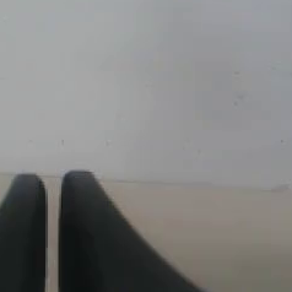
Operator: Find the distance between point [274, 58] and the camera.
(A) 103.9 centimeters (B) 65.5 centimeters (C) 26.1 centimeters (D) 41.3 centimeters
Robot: (B)
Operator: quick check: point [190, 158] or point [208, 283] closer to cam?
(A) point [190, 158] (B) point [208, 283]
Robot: (B)
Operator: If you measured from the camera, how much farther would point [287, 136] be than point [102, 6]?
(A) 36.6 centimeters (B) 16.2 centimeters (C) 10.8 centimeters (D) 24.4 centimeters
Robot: (C)
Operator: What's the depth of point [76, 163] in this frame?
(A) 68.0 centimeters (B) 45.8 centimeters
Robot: (A)
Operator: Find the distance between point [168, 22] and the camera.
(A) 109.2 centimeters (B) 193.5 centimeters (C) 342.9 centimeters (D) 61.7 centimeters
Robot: (D)
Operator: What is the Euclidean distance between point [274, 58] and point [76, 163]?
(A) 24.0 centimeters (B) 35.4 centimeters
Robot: (A)
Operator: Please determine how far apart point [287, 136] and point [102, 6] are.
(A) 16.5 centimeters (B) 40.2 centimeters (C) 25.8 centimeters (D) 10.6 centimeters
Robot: (C)
